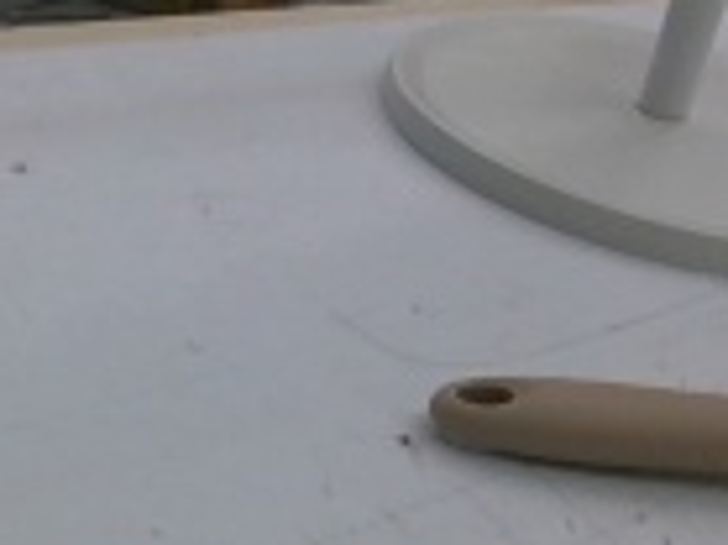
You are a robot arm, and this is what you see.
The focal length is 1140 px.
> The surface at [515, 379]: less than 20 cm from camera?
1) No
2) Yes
1)
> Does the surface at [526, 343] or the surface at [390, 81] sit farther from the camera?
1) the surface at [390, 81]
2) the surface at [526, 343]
1)
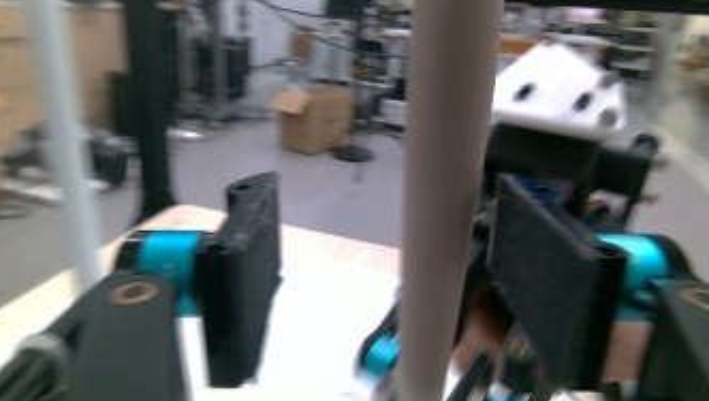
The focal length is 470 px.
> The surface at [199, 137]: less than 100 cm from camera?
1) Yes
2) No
2)
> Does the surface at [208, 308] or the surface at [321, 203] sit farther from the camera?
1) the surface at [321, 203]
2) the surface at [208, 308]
1)
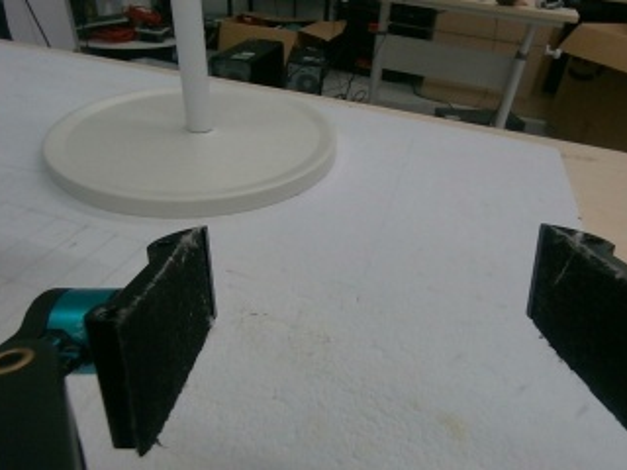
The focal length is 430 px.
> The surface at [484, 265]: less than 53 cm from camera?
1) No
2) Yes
2)
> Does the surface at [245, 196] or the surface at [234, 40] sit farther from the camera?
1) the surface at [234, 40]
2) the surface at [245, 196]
1)
